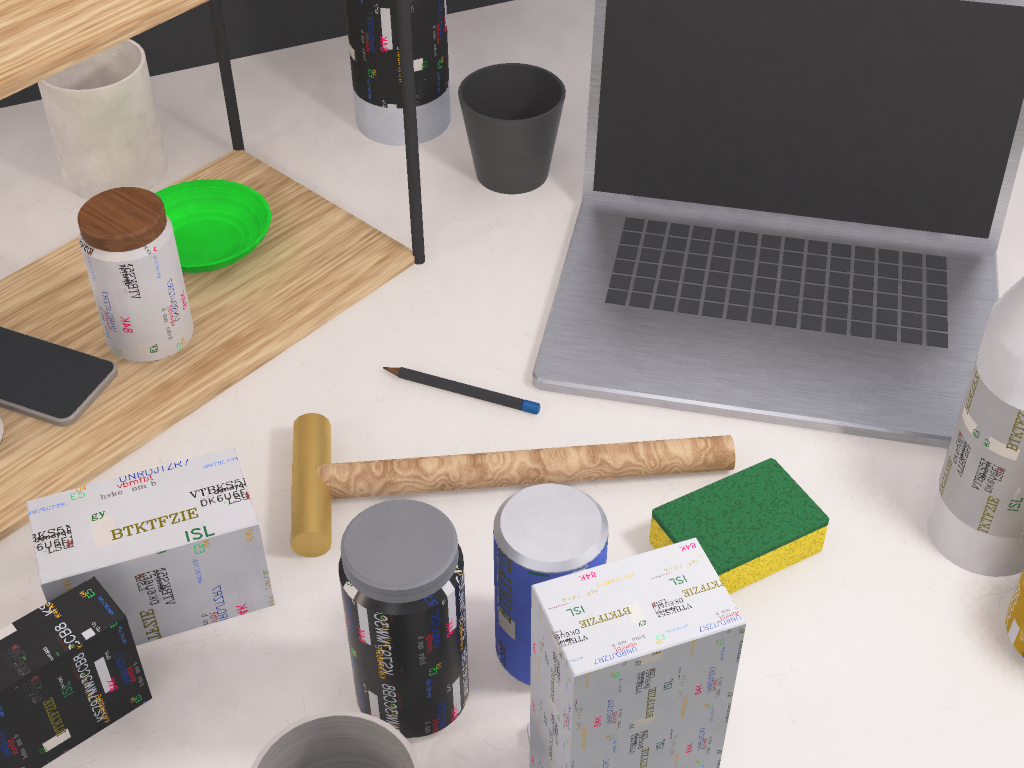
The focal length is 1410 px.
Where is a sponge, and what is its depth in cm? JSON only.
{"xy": [745, 524], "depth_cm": 92.0}
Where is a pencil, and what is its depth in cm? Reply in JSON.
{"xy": [465, 389], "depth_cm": 104.8}
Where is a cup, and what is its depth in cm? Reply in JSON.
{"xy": [512, 143], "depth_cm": 118.5}
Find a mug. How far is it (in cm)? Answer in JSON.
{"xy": [106, 122], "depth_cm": 117.5}
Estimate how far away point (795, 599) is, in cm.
91.8
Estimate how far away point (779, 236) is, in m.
1.169
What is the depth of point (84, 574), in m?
0.834
